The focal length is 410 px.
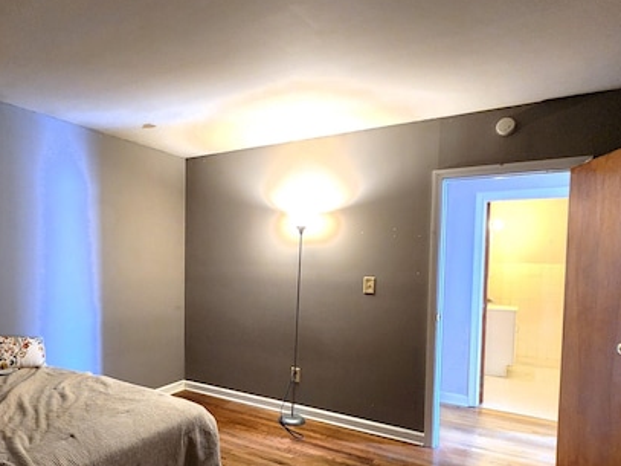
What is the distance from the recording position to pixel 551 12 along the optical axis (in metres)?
1.98

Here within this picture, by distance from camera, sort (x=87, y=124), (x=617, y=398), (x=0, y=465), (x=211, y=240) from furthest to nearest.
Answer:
1. (x=211, y=240)
2. (x=87, y=124)
3. (x=617, y=398)
4. (x=0, y=465)

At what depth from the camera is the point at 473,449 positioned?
314 centimetres

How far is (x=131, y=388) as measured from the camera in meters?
2.16

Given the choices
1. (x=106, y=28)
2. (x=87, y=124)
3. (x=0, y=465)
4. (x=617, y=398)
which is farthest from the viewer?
(x=87, y=124)

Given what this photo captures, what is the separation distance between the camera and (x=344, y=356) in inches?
134

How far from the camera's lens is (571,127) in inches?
116

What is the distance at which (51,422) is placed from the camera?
1631 mm

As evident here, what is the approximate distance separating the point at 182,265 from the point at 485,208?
304 cm

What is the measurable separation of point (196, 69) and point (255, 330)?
234 cm

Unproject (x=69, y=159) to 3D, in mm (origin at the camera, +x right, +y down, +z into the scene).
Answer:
(-1916, -578, 3019)

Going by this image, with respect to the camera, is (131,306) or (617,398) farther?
(131,306)

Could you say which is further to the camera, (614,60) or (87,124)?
(87,124)

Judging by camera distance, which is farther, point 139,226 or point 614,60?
point 139,226

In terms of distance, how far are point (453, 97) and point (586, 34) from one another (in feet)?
2.53

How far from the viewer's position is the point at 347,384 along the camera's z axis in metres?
3.38

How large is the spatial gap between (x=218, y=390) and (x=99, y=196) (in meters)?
2.15

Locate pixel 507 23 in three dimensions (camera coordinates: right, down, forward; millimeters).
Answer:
(810, -881, 2036)

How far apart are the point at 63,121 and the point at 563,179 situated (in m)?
4.36

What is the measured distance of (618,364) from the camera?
2.30m

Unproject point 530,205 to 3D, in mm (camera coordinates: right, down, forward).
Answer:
(3004, -332, 6492)

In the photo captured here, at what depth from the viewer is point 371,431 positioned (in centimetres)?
326

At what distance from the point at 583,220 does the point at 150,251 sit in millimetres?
3258
